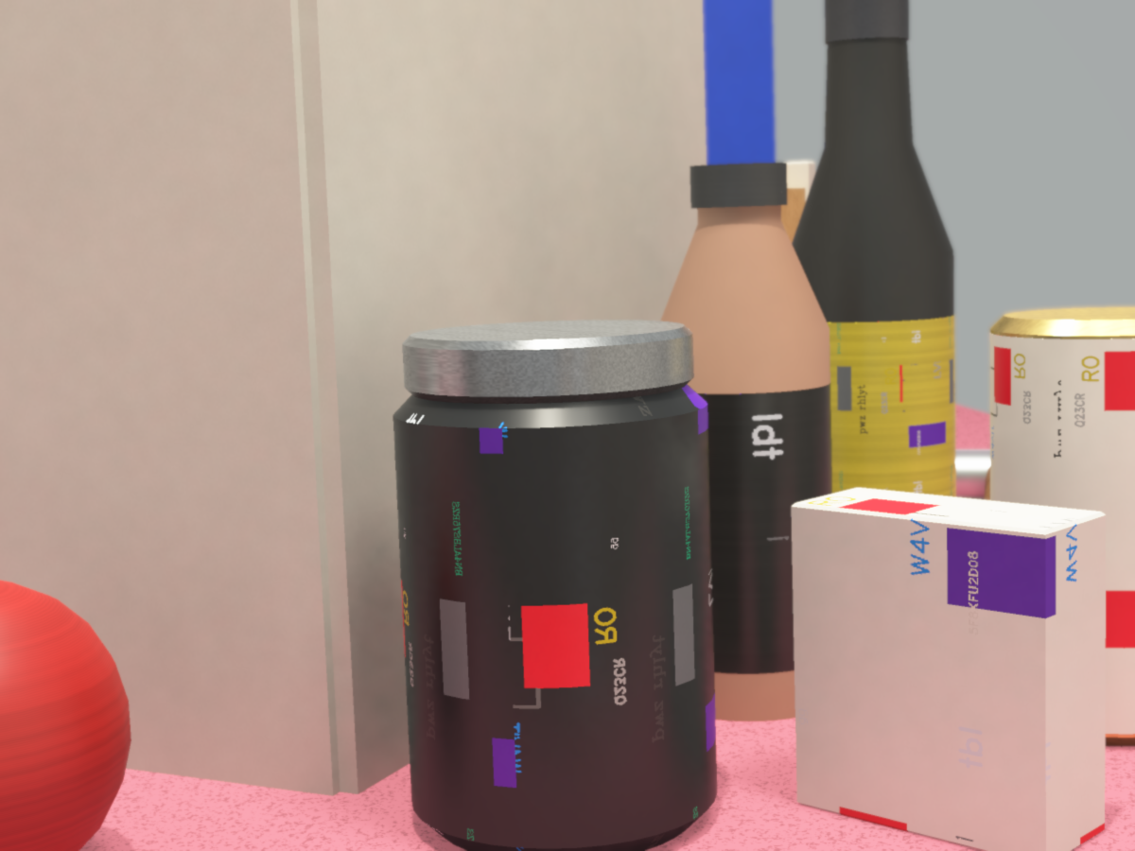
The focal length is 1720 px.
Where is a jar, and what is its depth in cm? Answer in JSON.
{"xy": [556, 584], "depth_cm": 40.4}
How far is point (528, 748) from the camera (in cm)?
41.0
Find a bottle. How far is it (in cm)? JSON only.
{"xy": [754, 421], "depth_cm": 51.6}
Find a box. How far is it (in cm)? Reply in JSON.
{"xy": [951, 667], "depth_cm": 41.6}
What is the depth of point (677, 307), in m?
0.528
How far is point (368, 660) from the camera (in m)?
0.477
